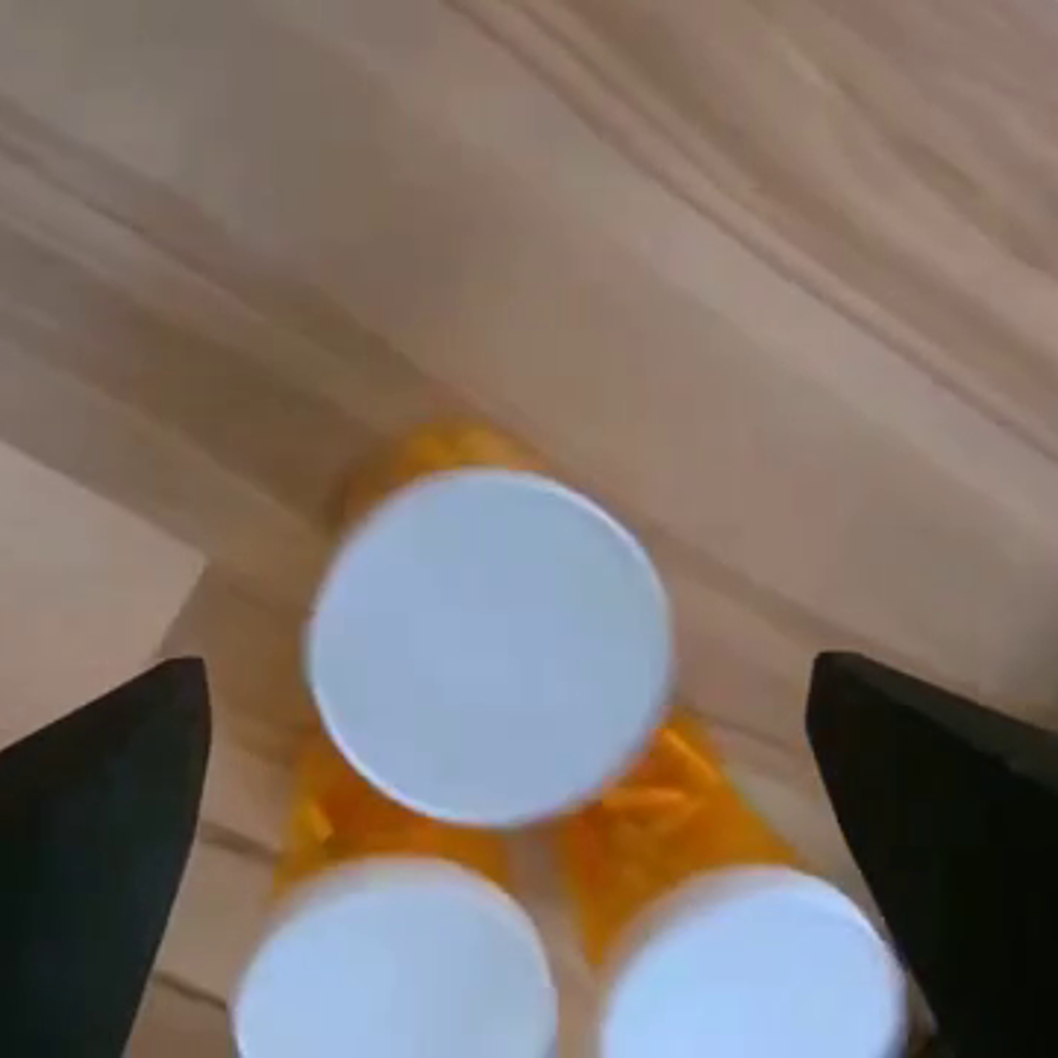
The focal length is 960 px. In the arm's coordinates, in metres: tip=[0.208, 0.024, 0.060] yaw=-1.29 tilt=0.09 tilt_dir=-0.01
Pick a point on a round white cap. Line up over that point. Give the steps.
Round white cap: pixel (756, 965)
Where the gripper would land: (519, 658)
Error right in the image ~ 0.035 m
Error up in the image ~ -0.049 m
Image right, in the arm's axes = (cos(yaw), sin(yaw)) = (cos(-1.29), sin(-1.29)) = (0.277, -0.961)
Image up, in the arm's axes = (-sin(yaw), cos(yaw)) = (0.961, 0.277)
Move = error right * image right + error up * image up = 0.035 * (0.277, -0.961) + (-0.049) * (0.961, 0.277) = (-0.037, -0.047) m
Target = tip + move = (0.208, 0.024) + (-0.037, -0.047) = (0.171, -0.023) m
Length of the move = sqrt((-0.037)**2 + (-0.047)**2) = 0.060 m
Lined up before the move (within 0.02 m)? 0.060 >= 0.02, so no
